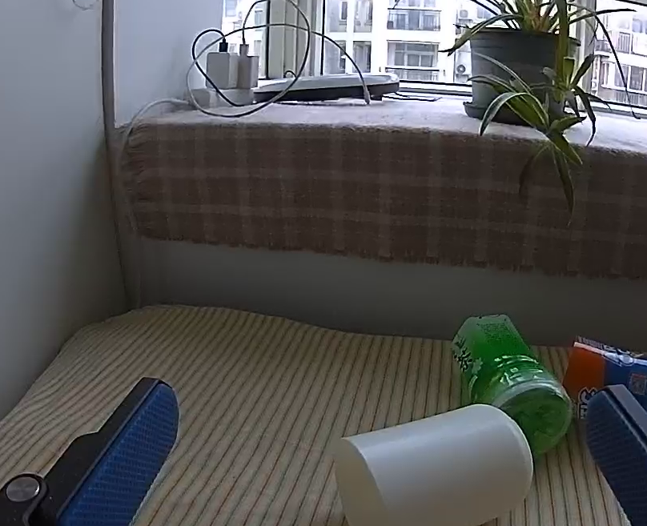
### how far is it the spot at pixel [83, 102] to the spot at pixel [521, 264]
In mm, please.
487

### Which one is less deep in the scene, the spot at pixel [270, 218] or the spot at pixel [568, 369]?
spot at pixel [568, 369]

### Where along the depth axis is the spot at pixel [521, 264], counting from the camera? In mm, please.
458

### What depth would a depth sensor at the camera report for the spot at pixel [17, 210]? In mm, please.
394

